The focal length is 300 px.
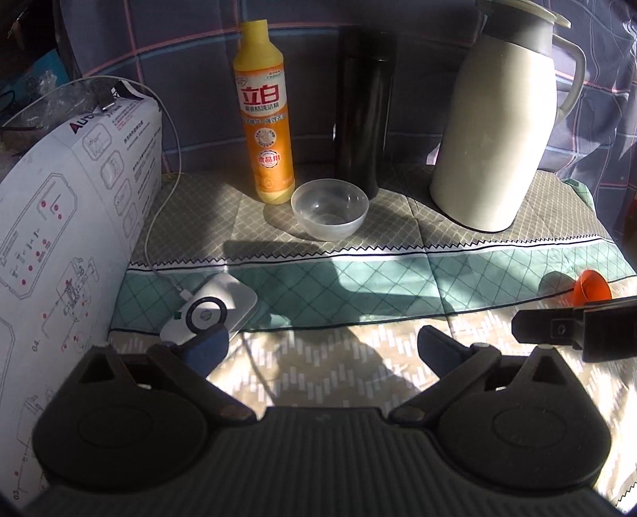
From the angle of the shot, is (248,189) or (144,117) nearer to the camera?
(144,117)

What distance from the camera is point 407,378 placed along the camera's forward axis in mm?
241

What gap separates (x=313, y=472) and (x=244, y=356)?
0.230 metres

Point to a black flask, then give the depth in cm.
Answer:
(364, 107), 30.9 cm

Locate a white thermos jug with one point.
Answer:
(501, 123)

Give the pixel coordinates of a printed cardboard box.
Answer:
(68, 222)

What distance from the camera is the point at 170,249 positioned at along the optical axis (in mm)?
343

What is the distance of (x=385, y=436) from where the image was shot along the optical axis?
0.171 ft

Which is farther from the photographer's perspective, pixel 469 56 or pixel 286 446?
pixel 469 56

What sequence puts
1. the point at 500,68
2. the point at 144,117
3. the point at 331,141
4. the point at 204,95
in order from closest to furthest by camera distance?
the point at 500,68, the point at 144,117, the point at 204,95, the point at 331,141

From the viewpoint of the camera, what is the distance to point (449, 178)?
363 millimetres

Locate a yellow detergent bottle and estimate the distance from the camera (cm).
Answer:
[264, 115], 29.9 cm

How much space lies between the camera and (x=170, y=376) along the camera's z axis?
0.237 feet

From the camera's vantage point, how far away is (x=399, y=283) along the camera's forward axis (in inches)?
12.30

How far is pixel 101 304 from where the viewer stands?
0.255 m

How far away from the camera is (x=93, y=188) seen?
22.8cm

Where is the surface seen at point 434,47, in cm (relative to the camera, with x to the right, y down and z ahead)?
(15.2, -28.0, 30.6)

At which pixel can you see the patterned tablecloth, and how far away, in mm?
(358,286), 309 mm

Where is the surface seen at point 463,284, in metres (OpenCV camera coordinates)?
(0.162, 0.034, 0.310)

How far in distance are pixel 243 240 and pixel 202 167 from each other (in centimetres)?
18.2

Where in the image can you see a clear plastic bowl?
(329,208)

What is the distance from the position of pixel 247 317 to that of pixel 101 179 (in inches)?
8.43

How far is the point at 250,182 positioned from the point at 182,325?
0.250 m
